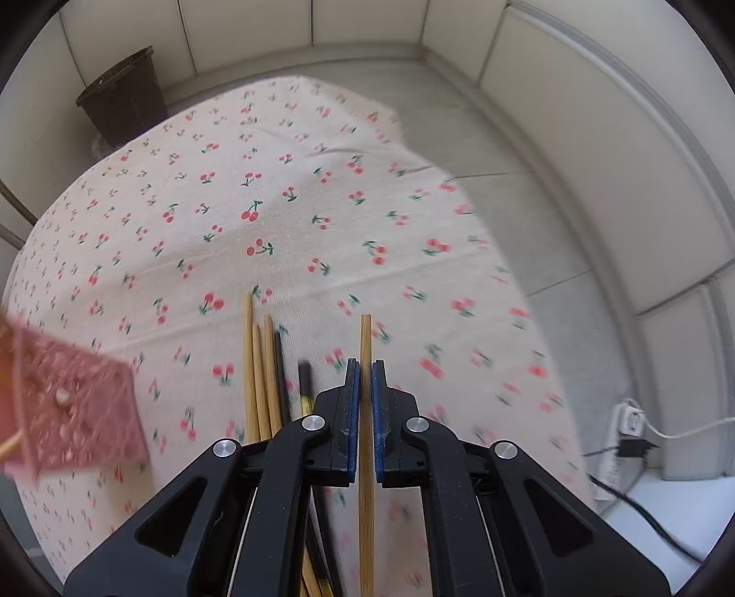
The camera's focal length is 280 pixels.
From this vantage point, how far off is pixel column 277, row 188? Round it. -> approx. 0.19 m
Guess how far pixel column 369, row 303 is from the lens. Round it. -> approx. 0.17 m
distance camera pixel column 367, row 303
Round it. -> approx. 0.17 m
From this vantage point, how far off is pixel column 157, row 346? Round it. -> approx. 0.15 m
